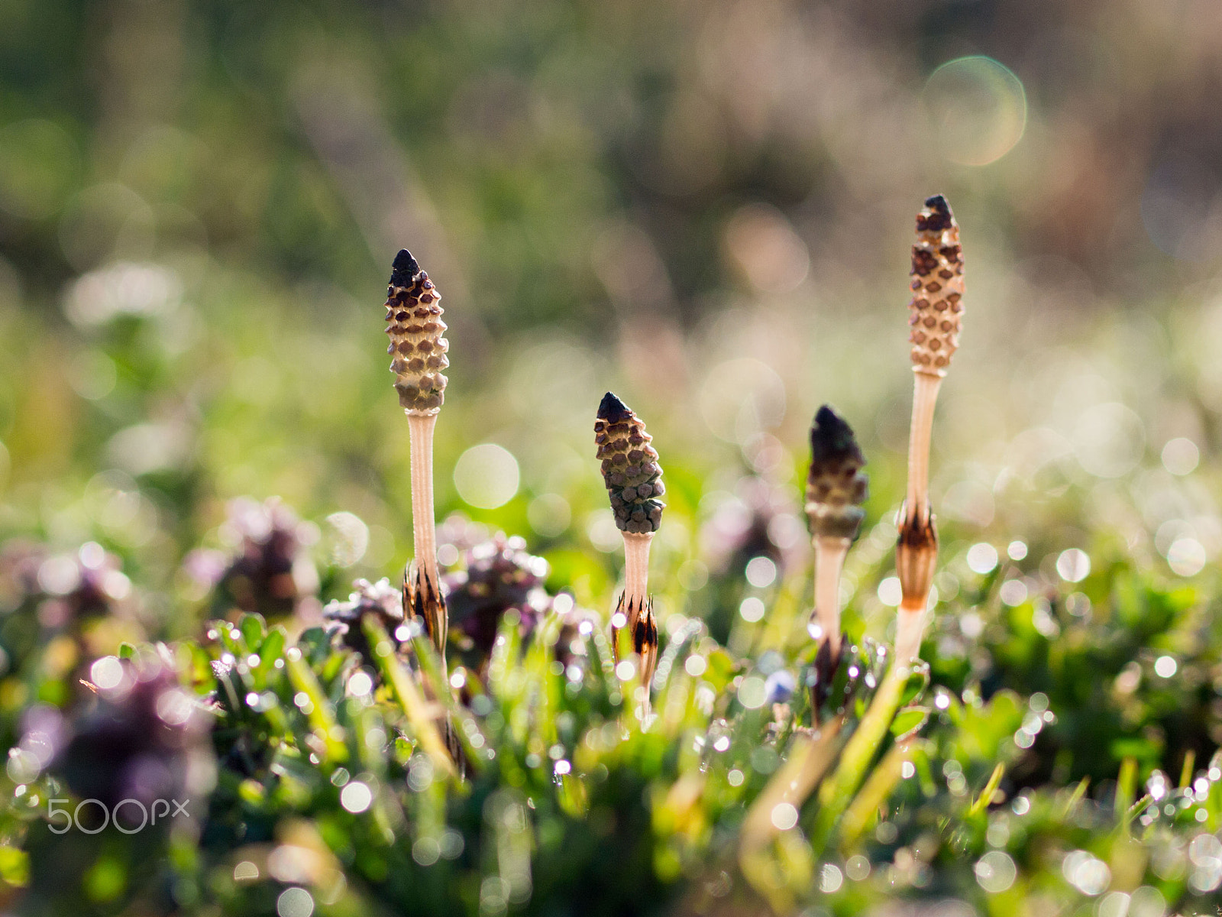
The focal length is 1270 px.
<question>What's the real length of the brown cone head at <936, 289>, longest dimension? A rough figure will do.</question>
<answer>about 0.03 m</answer>
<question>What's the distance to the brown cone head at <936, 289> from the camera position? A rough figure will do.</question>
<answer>about 0.19 m</answer>
